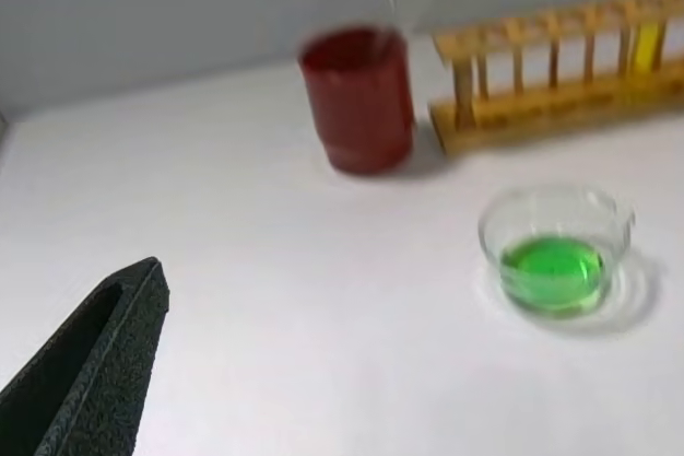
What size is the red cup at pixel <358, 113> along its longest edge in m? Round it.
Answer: It comes to about 0.11 m.
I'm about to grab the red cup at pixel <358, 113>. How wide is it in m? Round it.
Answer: Maybe 0.07 m.
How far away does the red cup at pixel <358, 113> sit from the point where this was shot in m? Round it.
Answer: Approximately 0.50 m.
